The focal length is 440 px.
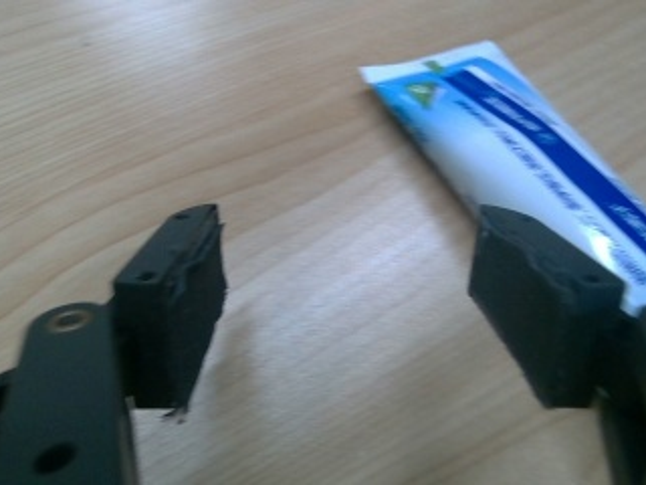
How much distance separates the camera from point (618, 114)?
0.570ft

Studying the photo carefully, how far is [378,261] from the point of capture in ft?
0.460

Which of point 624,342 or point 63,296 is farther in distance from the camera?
point 63,296

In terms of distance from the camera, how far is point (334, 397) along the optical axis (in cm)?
12.1

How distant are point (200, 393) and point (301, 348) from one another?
0.030 metres

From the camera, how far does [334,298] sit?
0.440ft

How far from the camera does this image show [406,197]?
0.151 metres

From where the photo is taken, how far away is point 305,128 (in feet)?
0.532

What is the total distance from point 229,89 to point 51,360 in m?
0.130

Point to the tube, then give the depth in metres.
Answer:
[542,170], 0.126 metres

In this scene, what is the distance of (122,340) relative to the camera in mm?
72

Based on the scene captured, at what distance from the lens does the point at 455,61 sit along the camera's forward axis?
0.170m

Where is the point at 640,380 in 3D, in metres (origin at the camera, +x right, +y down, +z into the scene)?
(0.045, 0.020, 0.062)

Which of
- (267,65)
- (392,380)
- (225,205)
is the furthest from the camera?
(267,65)

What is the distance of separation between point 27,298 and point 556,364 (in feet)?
0.454

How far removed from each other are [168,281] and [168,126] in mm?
104

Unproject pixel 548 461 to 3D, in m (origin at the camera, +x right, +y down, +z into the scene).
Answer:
(0.060, 0.059, 0.117)

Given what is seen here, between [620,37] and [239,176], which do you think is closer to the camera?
[239,176]
